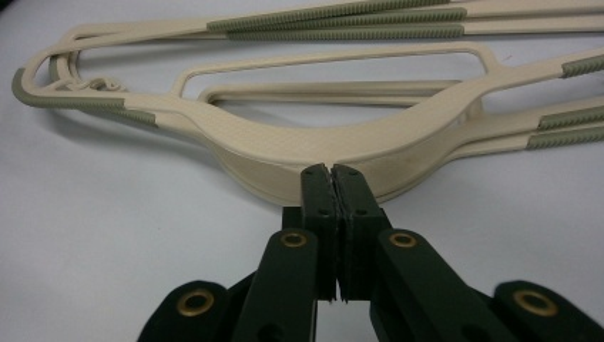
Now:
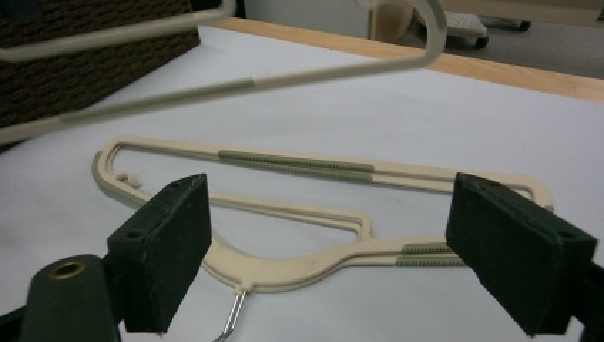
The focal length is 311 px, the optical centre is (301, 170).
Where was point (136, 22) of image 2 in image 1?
out of view
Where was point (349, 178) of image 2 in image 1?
[428, 34]
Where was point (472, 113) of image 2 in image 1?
out of view
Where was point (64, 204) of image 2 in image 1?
[32, 132]
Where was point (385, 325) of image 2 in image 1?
[531, 233]
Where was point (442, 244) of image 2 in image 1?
[601, 108]
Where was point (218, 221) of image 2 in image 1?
[252, 123]
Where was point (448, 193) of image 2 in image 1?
[584, 32]
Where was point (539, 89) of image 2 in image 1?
out of view
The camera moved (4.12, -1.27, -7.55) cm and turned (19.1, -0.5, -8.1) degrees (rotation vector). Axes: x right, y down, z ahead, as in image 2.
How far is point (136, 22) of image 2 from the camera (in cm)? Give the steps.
Match in image 1: out of view, so can't triangulate
Depth ≈ 41.6 cm
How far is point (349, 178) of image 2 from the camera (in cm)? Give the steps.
Match in image 1: (428, 34)
Lens distortion: small
Corrected for the turn = (428, 34) rotated by (-19.1, 0.5, 8.1) degrees = (431, 162)
Parallax in x = 431 − 349 = 82 px
Pixels from centre = 431 − 301 = 130 px
Depth = (focal length × move right − pixels from centre × move ahead) ÷ parallax = (311 × 4.12 − 130 × (-7.55)) ÷ 82 = (1281.32 − (-981.5)) ÷ 82 = 2262.82 ÷ 82 = 27.6 cm
